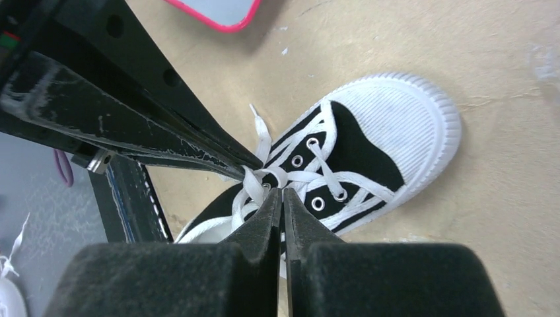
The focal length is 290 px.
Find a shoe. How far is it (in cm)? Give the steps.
Position in the image: (362, 152)
Edges: (223, 193), (460, 124)
Span in the image = sqrt((460 - 223)^2 + (193 - 124)^2) = 247 px
Actual span: about 16.5 cm
Distance from the camera = focal length * actual span / span in the image = 290 * 16.5 / 247 = 19.4 cm
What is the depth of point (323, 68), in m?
0.240
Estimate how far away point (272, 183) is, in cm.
18.6
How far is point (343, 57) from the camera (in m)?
0.230
